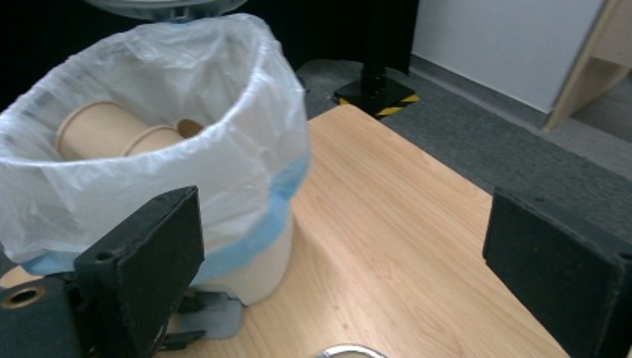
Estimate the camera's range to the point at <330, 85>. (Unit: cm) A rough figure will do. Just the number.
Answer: 172
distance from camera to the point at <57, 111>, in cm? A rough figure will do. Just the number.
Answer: 27
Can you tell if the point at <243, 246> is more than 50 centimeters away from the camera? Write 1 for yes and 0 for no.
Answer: 0
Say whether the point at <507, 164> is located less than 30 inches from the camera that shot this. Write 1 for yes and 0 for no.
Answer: 0
